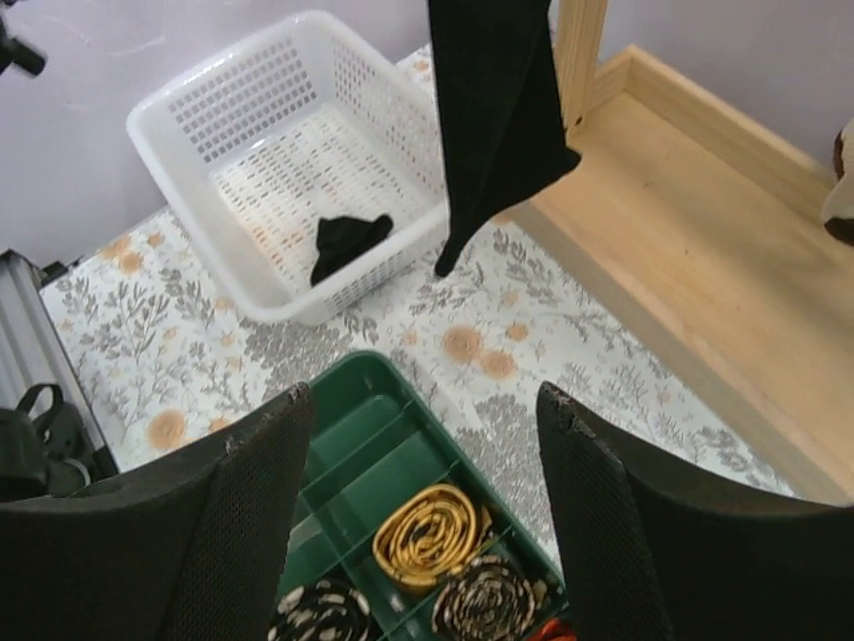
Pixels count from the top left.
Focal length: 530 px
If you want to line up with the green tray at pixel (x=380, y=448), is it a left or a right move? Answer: Left.
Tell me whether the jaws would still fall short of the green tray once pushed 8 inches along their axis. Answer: No.
